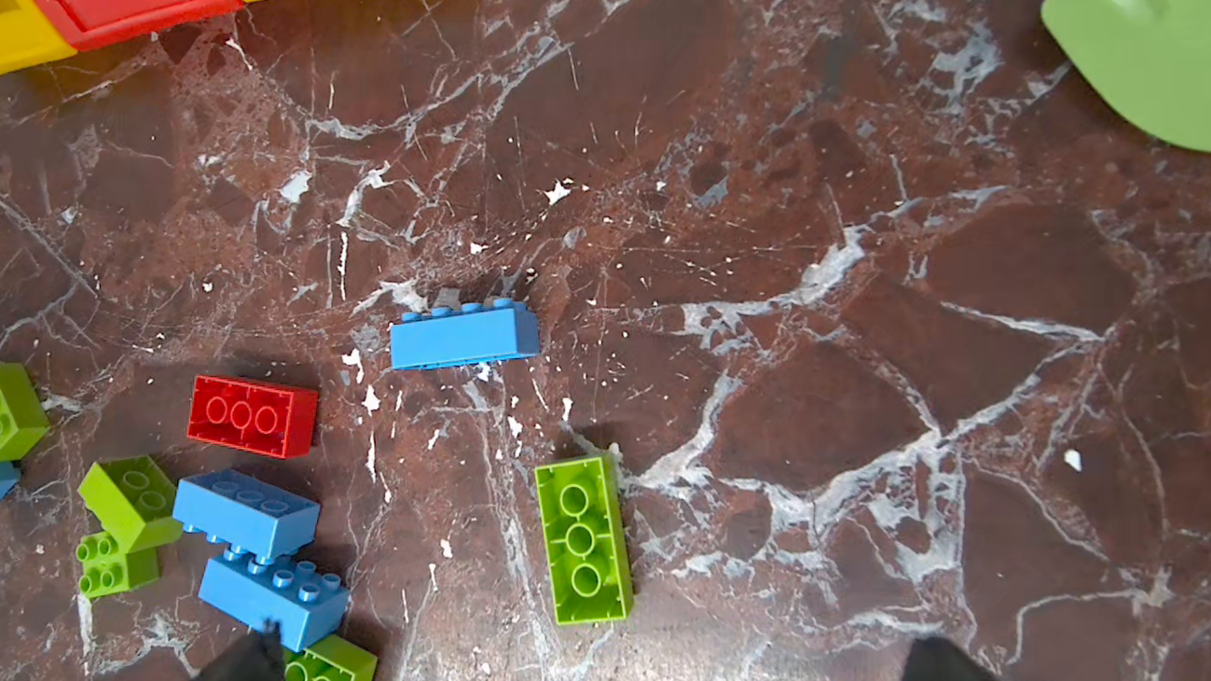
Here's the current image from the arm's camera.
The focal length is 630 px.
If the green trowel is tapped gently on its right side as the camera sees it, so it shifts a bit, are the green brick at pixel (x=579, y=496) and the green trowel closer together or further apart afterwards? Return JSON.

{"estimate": "closer together"}

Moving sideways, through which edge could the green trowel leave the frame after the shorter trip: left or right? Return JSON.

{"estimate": "right"}

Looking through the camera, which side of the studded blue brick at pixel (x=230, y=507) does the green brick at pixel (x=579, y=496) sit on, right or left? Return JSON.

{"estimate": "right"}

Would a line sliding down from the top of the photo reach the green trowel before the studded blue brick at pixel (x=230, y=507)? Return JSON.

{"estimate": "yes"}

